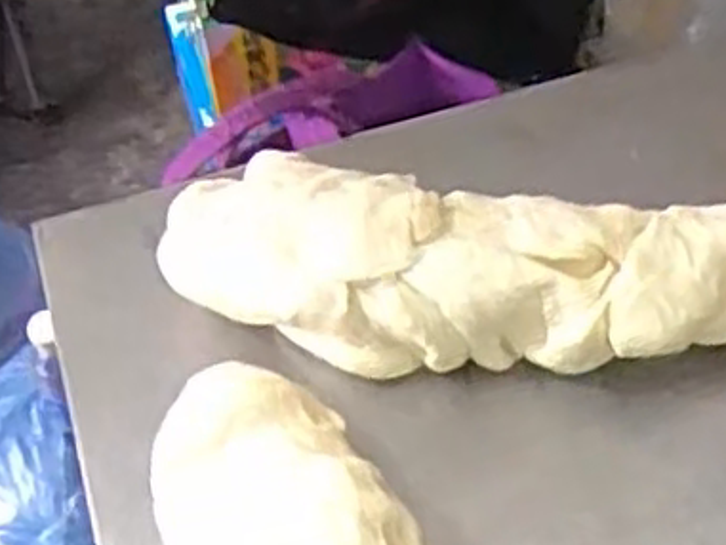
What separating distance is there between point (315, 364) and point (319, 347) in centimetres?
1.4

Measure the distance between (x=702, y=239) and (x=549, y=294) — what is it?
8.0 centimetres

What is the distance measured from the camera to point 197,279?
1.896 ft

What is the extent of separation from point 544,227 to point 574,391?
8.1cm

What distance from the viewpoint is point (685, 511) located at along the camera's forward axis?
1.773ft

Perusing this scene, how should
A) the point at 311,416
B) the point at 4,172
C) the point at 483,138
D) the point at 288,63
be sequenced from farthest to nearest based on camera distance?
the point at 4,172
the point at 288,63
the point at 483,138
the point at 311,416

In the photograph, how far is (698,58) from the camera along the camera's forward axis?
2.281 feet

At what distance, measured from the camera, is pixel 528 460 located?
55.4cm

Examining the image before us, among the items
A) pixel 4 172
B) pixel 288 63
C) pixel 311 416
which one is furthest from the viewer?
pixel 4 172

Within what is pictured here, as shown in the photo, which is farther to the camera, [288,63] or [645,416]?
[288,63]

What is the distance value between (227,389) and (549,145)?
25.2 cm

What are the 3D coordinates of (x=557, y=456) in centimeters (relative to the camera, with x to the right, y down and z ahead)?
(8.8, 8.3, 55.6)

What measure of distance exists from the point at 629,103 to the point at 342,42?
1.118 ft

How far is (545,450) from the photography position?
55.7 cm

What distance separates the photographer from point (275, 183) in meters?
0.586

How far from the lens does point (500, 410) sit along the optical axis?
1.889 feet

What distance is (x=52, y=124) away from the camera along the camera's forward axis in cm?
185.6

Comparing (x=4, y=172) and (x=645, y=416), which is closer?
(x=645, y=416)

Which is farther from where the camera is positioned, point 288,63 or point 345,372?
point 288,63

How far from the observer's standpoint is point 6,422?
1.049 meters

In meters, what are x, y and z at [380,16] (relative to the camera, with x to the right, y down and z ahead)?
(0.014, -0.203, 0.952)

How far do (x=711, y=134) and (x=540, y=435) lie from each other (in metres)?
0.221

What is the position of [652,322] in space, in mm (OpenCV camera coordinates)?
(131, 23, 551)
